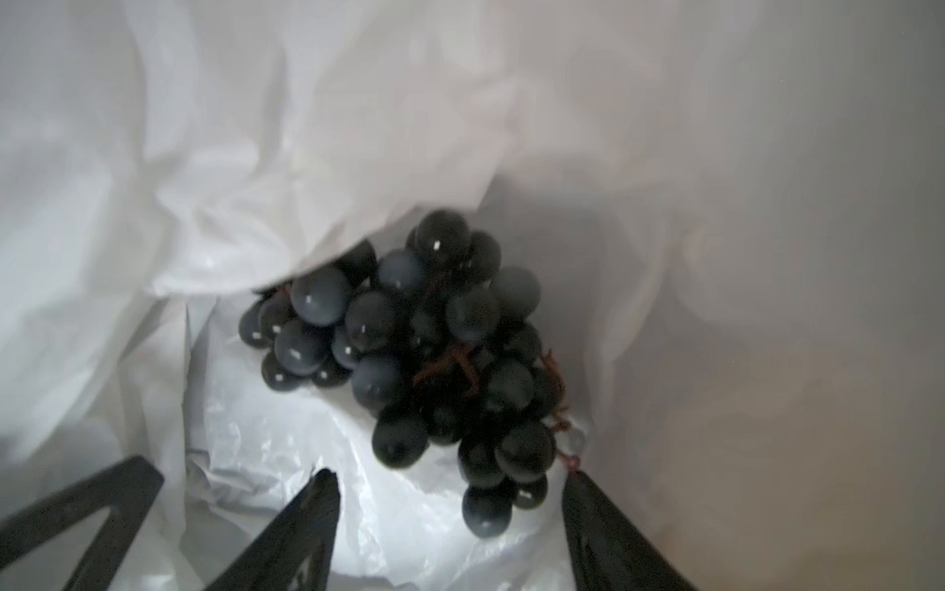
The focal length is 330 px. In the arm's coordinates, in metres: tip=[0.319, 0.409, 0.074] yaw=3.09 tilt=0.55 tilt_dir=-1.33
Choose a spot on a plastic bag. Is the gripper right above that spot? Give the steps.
Plastic bag: at (710, 146)
Spot straight below the gripper: (459, 454)
Gap right in the picture ~ 0.106 m
Gap up in the picture ~ 0.113 m
Picture right, in the arm's axes = (cos(yaw), sin(yaw)) = (cos(3.09), sin(3.09)) = (-0.999, 0.052)
Picture up, in the arm's axes = (-sin(yaw), cos(yaw)) = (-0.052, -0.999)
Move = gap right * picture right + gap up * picture up = 0.106 * (-0.999, 0.052) + 0.113 * (-0.052, -0.999) = (-0.112, -0.107) m
Target = tip + move = (0.319, 0.409) + (-0.112, -0.107) = (0.207, 0.302) m
Distance to move = sqrt((-0.112)**2 + (-0.107)**2) = 0.155 m
Lined up (within 0.02 m)? 0.155 >= 0.02, so no
